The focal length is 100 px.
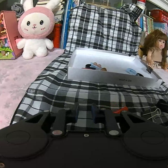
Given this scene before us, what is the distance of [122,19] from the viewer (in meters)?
0.403

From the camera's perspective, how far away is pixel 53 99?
0.609 ft

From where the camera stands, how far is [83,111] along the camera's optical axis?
171 mm

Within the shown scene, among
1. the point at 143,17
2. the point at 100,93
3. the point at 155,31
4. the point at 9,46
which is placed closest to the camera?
the point at 100,93

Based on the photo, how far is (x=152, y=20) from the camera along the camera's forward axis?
1.544 feet

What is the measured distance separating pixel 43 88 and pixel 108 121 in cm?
16.4

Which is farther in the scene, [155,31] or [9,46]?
[155,31]

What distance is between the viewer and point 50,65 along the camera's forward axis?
30.1 cm

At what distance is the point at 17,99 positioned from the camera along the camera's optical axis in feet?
0.558

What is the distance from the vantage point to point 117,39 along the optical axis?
437 millimetres

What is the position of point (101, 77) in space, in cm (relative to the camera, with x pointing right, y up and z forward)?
(4.5, 1.6, 24.1)

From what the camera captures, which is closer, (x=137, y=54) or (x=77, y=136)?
(x=77, y=136)

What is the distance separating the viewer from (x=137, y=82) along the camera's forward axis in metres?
0.246

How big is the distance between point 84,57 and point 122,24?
0.934ft

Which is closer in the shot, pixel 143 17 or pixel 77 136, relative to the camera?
pixel 77 136

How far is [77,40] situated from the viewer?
0.423 m

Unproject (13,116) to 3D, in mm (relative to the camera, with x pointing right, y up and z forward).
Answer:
(-126, -59, 131)

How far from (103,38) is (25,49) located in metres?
0.370

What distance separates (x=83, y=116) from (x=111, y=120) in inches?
3.71

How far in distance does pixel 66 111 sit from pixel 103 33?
1.464 ft

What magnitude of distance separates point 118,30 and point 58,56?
33.1 cm

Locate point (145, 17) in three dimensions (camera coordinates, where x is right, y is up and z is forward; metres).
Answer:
(0.408, 0.442, 0.433)

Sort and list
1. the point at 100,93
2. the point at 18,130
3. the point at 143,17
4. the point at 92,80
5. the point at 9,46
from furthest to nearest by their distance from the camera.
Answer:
the point at 143,17, the point at 9,46, the point at 92,80, the point at 100,93, the point at 18,130
